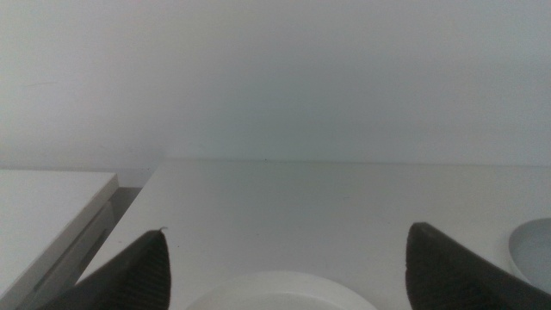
Sideways distance, fingertips to the white bowl @ (275, 292)?
0.3 centimetres left

Hand frame: the white bowl @ (275, 292)'s up/down offset from the tool axis?
18.3 centimetres down

If the gripper were to line up with the grey bowl @ (533, 250), would it shift left or right?
right

How far forward until the jaws are level with the white bowl @ (275, 292)?
20.0 centimetres

How far must you still advance to be level with the grey bowl @ (533, 250)?
26.9 centimetres

